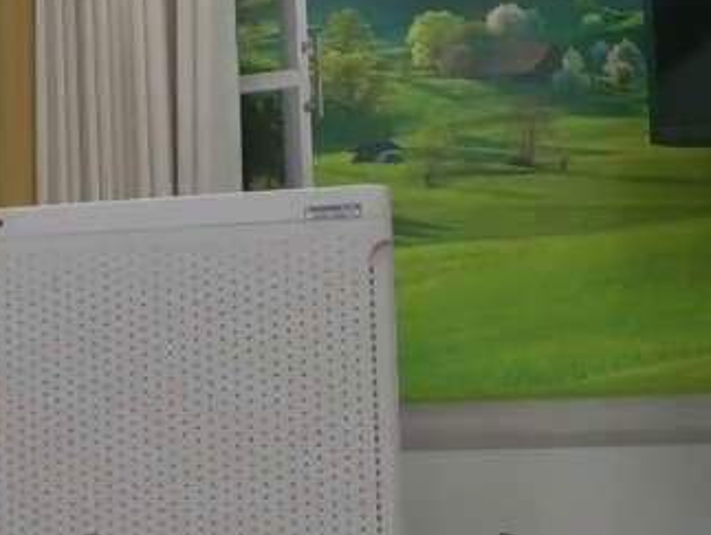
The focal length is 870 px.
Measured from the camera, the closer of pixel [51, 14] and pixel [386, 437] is pixel [386, 437].
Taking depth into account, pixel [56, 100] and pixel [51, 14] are sixteen centimetres apart.
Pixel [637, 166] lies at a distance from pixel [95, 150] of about ninety-three centimetres.
